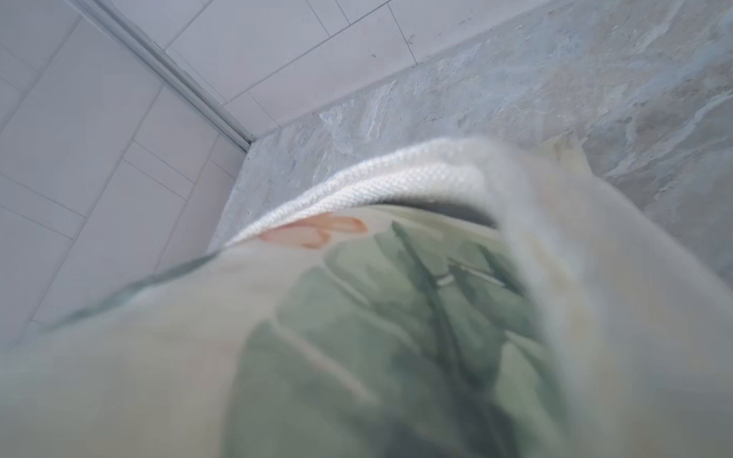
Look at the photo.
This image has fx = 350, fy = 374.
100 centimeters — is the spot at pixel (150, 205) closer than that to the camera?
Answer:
Yes.
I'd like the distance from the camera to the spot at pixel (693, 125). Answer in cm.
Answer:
25.3 centimeters.
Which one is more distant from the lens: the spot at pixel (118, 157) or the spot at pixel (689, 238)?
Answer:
The spot at pixel (118, 157).
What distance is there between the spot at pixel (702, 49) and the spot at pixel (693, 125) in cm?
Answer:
6.4 centimeters.
